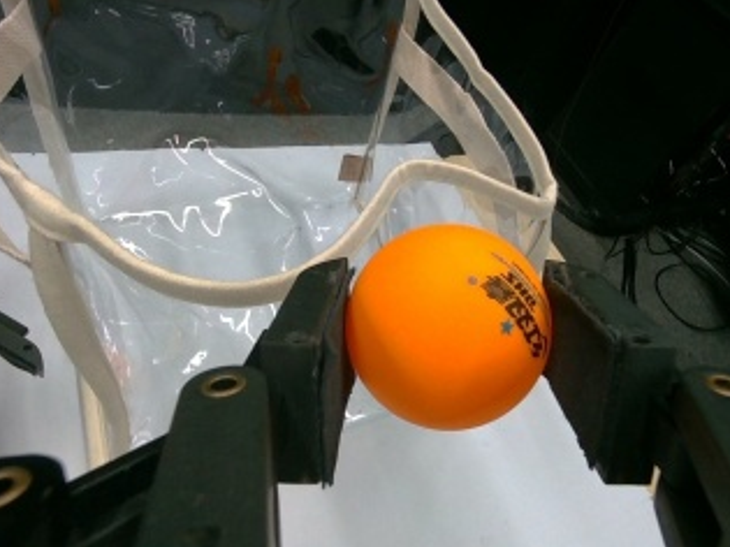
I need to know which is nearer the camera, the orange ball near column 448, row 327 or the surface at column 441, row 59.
The orange ball near column 448, row 327
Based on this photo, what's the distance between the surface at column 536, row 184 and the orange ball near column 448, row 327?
16.1 centimeters
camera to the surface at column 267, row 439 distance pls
6.2 centimeters
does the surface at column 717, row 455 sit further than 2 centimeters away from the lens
Yes
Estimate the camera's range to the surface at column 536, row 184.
22.3 centimeters
